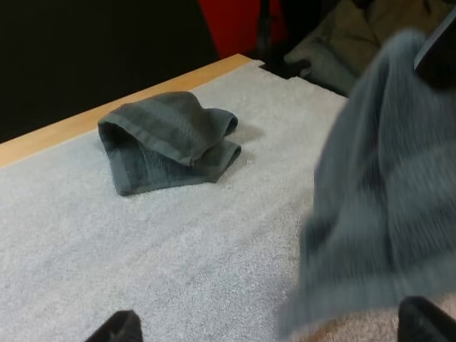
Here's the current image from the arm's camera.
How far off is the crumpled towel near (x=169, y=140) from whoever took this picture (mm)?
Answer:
595mm
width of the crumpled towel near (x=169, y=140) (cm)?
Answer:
12.1cm
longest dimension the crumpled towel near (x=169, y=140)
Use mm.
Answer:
172mm
